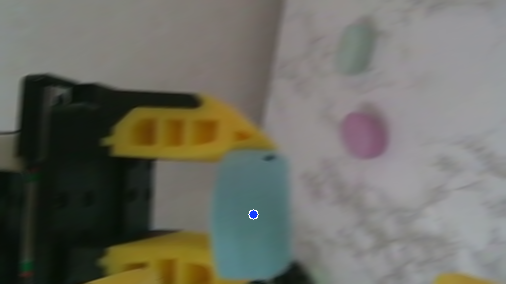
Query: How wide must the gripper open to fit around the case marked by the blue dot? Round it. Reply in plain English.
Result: The real-world width of the case marked by the blue dot is close to 3 cm.
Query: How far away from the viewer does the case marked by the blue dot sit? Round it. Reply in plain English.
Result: From the viewpoint of this photo, the case marked by the blue dot is 14 cm away.
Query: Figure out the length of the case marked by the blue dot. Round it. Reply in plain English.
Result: The real-world length of the case marked by the blue dot comes to approximately 4 cm.
